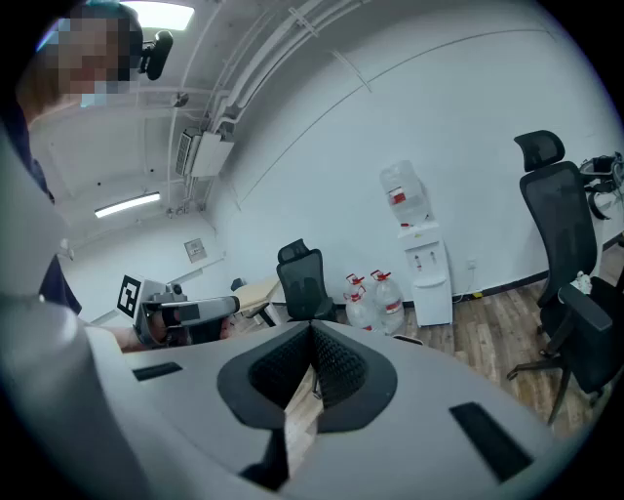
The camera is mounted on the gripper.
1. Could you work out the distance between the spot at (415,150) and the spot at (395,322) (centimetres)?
Roughly 149 cm.
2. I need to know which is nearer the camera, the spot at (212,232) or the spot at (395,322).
The spot at (395,322).
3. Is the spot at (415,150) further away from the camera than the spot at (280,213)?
Nope.
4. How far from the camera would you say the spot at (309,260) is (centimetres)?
Roughly 135 cm.
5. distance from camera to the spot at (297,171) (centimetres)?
Roughly 156 cm.
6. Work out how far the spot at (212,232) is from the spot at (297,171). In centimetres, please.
Roughly 326 cm.
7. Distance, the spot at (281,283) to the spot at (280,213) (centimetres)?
Roughly 98 cm.
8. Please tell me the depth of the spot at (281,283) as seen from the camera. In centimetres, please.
Roughly 144 cm.
